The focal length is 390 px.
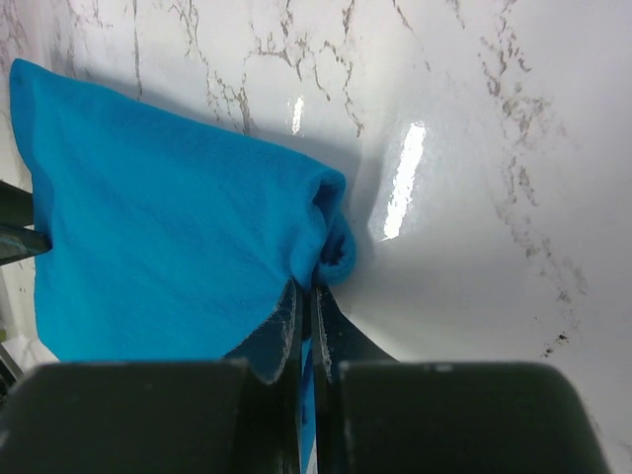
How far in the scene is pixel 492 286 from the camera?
4.43 inches

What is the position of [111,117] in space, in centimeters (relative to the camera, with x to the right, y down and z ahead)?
(-9.5, -5.6, 17.8)

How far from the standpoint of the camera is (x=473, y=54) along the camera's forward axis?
9.9cm

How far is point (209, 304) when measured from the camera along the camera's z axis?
0.173 m

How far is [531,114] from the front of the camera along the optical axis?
0.313ft

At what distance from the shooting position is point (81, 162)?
0.666ft

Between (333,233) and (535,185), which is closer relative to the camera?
(535,185)

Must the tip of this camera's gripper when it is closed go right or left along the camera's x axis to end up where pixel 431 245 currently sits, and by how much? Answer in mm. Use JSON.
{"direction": "right", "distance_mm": 38}

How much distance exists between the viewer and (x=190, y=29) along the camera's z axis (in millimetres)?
159

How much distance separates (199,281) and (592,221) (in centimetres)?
14.6

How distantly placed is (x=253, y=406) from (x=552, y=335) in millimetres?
98

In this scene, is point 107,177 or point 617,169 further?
point 107,177

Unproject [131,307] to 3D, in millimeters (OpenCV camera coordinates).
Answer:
(-100, 38, 211)

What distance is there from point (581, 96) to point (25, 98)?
10.59 inches

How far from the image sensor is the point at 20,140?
240 millimetres

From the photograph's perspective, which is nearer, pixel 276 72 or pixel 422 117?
pixel 422 117

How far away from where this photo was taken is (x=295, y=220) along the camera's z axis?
0.129 meters

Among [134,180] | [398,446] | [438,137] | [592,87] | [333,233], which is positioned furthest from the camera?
[134,180]

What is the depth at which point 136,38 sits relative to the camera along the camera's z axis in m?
0.182

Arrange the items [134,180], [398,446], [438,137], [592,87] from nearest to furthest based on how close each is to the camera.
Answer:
1. [398,446]
2. [592,87]
3. [438,137]
4. [134,180]

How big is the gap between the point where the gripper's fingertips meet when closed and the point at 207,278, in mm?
49

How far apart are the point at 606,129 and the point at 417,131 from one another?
4.6 cm

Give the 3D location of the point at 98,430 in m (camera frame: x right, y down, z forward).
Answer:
(-0.017, 0.015, 0.031)

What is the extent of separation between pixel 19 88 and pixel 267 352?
24.1 centimetres

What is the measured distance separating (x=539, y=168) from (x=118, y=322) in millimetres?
222

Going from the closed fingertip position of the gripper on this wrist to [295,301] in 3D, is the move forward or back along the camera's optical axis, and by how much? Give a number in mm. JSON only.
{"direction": "back", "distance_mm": 28}

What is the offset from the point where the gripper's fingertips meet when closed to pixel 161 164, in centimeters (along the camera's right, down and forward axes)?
(-6.4, -5.2, 1.6)
